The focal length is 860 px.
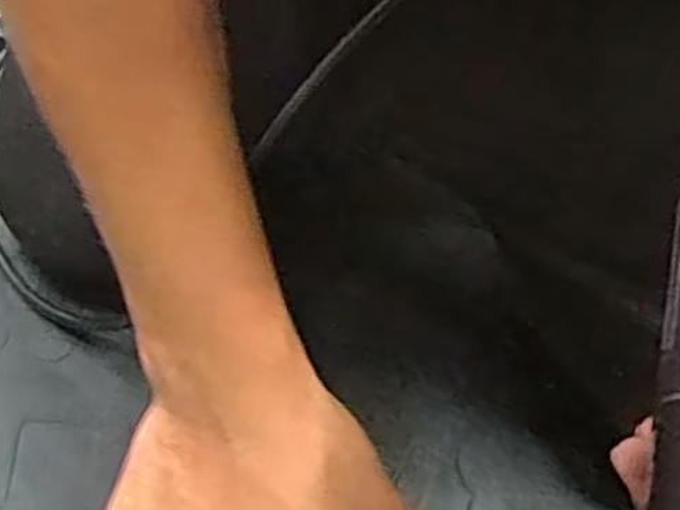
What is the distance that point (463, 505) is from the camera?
44.5 cm

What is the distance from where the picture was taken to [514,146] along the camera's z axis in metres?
0.43

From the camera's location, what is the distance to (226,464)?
0.31 meters

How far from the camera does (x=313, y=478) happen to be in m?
0.31

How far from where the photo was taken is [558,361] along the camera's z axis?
1.625 ft

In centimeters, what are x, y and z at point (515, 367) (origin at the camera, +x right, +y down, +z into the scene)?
(8.8, 5.9, 49.3)

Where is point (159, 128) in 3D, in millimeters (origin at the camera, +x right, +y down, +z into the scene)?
(-61, -43, 283)

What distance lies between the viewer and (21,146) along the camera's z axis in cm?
40.4

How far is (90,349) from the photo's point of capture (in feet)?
1.47

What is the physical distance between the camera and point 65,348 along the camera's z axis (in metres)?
0.45

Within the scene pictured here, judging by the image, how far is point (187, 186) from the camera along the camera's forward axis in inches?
11.51

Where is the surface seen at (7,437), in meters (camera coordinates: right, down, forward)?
(-0.165, 0.091, 0.409)
